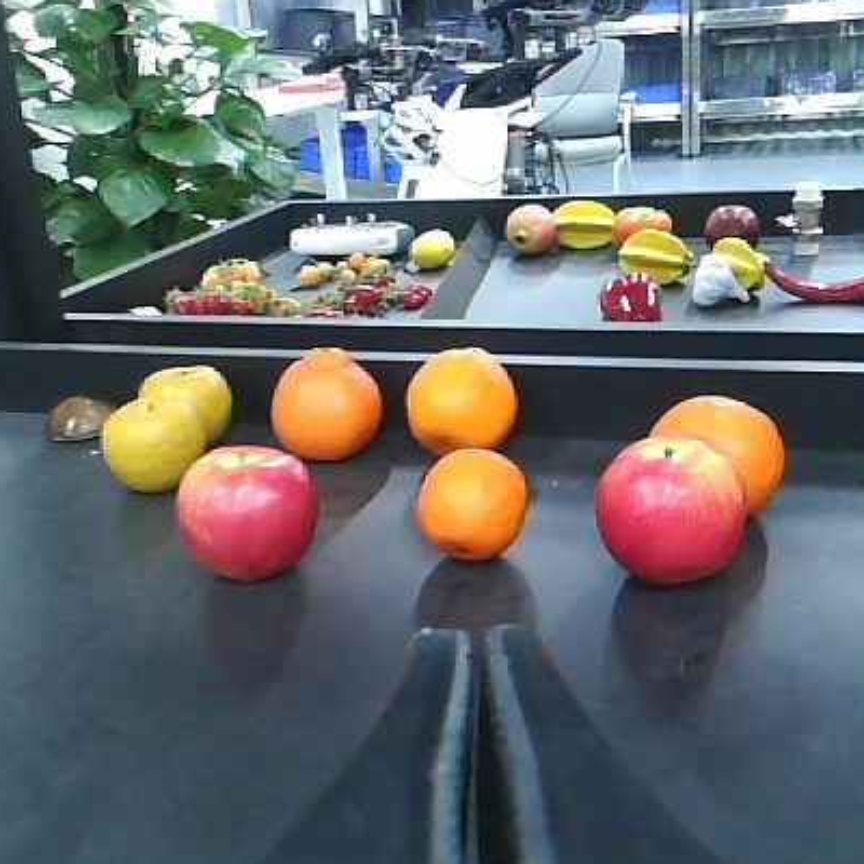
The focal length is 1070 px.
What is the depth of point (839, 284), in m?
1.264
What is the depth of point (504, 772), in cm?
9.3
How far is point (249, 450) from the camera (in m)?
0.739
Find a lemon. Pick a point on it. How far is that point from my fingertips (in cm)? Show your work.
Where the fingertips would meet: at (471, 711), depth ≈ 12.0 cm
Lemon: at (154, 437), depth ≈ 86.6 cm
Forward = object depth - fingertip depth = 86.6 - 12.0 = 74.6 cm
Right of the fingertips ≈ -25.6 cm
Down from the fingertips ≈ -3.7 cm
Straight-line distance = sqrt(forward^2 + right^2 + down^2) = sqrt(74.6^2 + (-25.6)^2 + (-3.7)^2) = 79.0 cm
